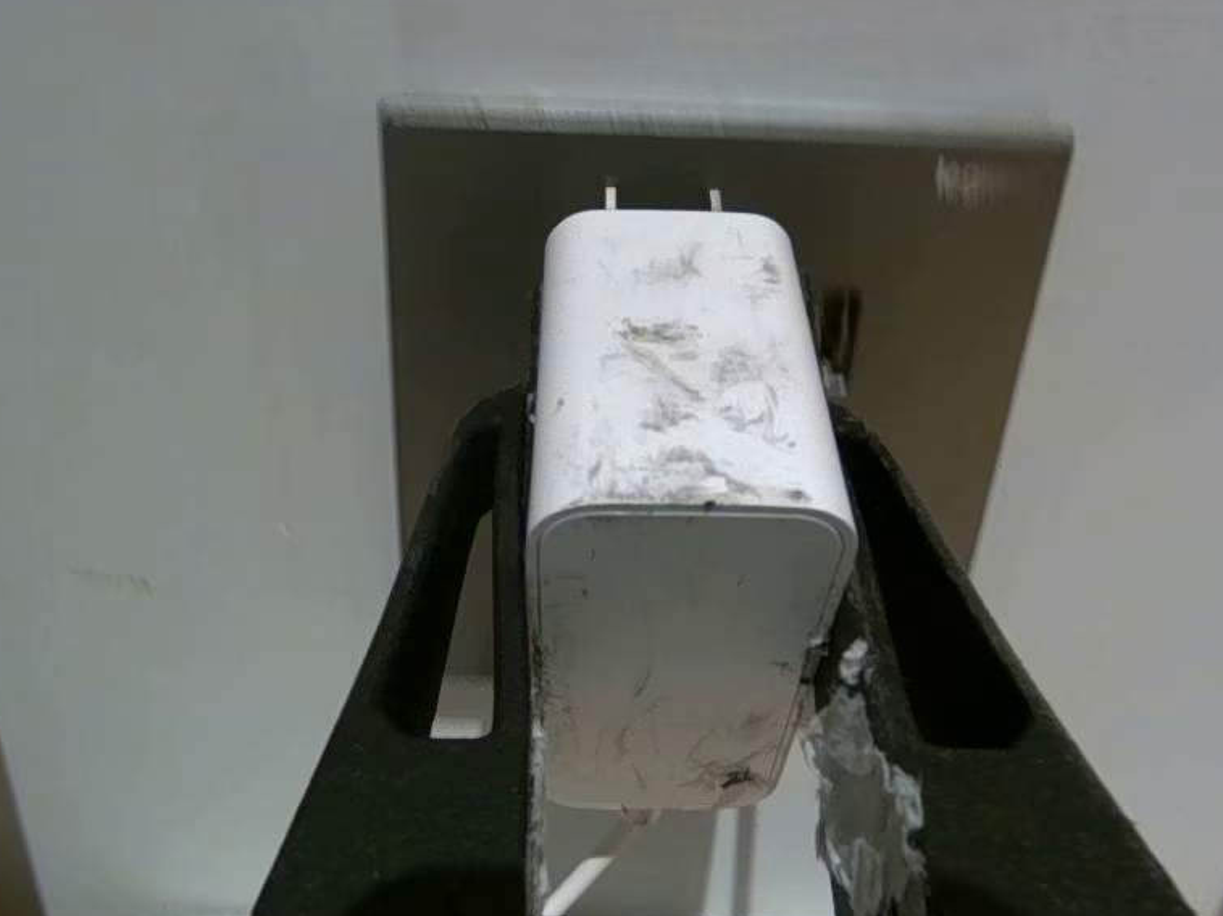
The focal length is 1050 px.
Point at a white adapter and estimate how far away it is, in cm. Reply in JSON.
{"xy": [688, 495], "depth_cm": 9.1}
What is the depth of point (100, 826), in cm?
21.2
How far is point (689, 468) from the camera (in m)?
0.094
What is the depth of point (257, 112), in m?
0.147
